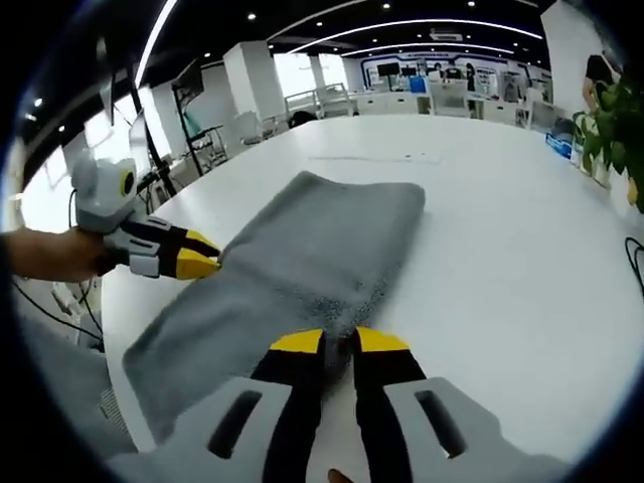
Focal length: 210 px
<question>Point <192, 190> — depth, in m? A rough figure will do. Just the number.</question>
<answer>0.55</answer>
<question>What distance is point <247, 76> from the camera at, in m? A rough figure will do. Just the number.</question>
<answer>3.12</answer>
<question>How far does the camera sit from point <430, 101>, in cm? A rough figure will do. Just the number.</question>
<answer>203</answer>
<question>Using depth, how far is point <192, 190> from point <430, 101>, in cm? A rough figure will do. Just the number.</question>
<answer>265</answer>
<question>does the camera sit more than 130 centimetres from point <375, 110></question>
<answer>Yes.</answer>
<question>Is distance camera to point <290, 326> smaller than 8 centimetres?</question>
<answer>No.</answer>
